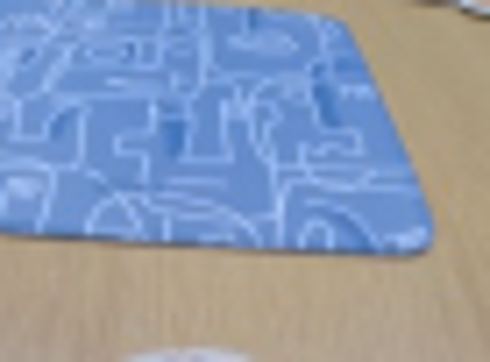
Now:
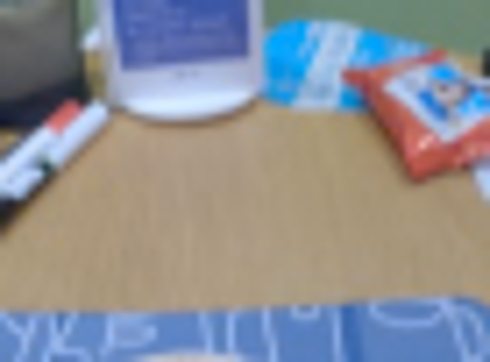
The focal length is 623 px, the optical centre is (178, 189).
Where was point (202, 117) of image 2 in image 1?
out of view
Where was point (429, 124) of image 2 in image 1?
out of view
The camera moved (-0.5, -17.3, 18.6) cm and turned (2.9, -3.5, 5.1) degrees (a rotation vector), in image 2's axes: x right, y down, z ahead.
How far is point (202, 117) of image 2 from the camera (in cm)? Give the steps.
Match in image 1: out of view, so can't triangulate
Depth by eye ≈ 40.7 cm
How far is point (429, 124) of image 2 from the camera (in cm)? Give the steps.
Match in image 1: out of view, so can't triangulate
Depth by eye ≈ 35.7 cm
